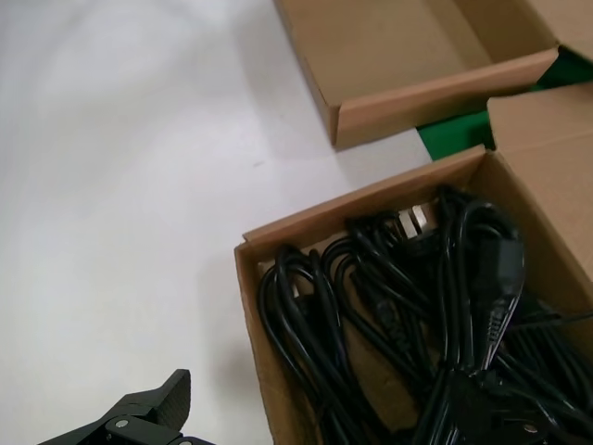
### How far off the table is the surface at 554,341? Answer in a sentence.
Relative to the table, the height of the surface at 554,341 is 23 mm.

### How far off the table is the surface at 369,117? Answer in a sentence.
Relative to the table, the height of the surface at 369,117 is 43 mm.

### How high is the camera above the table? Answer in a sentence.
The lens's height over the table is 277 mm.

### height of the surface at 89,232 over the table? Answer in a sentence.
Relative to the table, the height of the surface at 89,232 is 0 mm.

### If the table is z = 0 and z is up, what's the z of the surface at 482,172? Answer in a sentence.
Measured up from the table, the surface at 482,172 is at 35 mm.

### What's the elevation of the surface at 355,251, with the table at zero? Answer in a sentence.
Relative to the table, the height of the surface at 355,251 is 22 mm.

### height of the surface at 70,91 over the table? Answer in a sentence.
Measured up from the table, the surface at 70,91 is at 0 mm.

